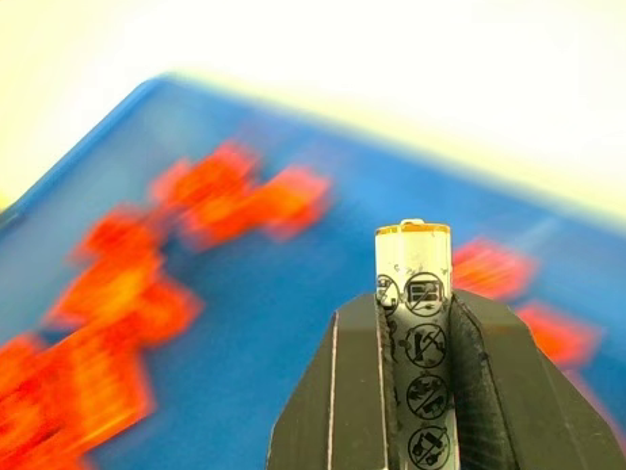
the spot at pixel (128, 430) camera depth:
0.233 m
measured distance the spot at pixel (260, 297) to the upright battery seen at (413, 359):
0.175 m
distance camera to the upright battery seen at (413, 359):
0.089 m
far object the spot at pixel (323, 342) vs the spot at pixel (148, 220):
the spot at pixel (148, 220)
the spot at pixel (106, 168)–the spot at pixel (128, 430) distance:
0.178 m
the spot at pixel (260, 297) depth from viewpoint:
0.259 m
